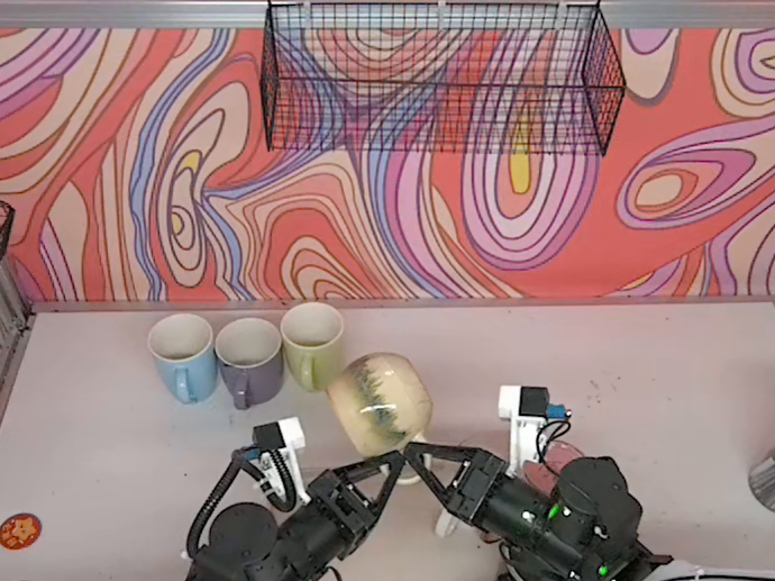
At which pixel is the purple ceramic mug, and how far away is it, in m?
(248, 351), 1.104 m
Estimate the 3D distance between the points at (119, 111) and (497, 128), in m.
0.47
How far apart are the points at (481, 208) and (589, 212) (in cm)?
15.1
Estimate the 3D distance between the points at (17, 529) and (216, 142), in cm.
54.2
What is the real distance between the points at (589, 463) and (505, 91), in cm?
54.5
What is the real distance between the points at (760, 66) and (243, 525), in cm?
82.3
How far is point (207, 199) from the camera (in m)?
1.13
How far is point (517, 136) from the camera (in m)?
1.06
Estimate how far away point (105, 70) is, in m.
0.99
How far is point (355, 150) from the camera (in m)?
1.08
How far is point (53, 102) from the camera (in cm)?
101.5
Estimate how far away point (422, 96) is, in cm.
102.3
